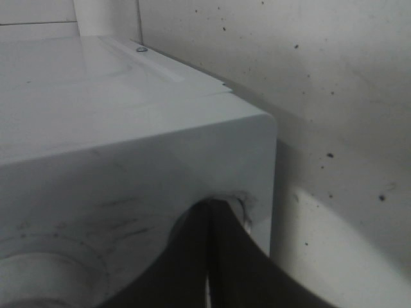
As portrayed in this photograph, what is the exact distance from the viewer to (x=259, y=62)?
16.3cm

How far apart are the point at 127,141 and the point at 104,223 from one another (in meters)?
0.026

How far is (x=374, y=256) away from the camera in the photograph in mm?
116

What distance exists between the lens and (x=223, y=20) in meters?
0.192

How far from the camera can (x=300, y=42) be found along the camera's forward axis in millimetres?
134

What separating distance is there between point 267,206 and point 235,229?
38 mm

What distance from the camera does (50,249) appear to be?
93 millimetres

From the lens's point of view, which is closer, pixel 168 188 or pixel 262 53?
pixel 168 188

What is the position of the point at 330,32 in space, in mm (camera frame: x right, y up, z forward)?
(46, 40, 118)

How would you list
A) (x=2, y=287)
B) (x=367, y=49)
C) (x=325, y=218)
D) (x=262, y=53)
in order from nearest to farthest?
(x=2, y=287), (x=367, y=49), (x=325, y=218), (x=262, y=53)

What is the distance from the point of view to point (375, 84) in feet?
0.341

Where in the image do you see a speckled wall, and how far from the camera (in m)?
(334,77), 0.119 m

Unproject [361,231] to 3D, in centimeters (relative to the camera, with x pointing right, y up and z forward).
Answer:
(5.8, -3.4, 12.0)

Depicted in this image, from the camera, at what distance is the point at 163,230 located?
10.8cm

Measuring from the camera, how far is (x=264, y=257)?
80mm

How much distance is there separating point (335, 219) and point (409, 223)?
3.3cm

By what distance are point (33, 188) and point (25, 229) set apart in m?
0.012

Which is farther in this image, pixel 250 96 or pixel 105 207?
pixel 250 96
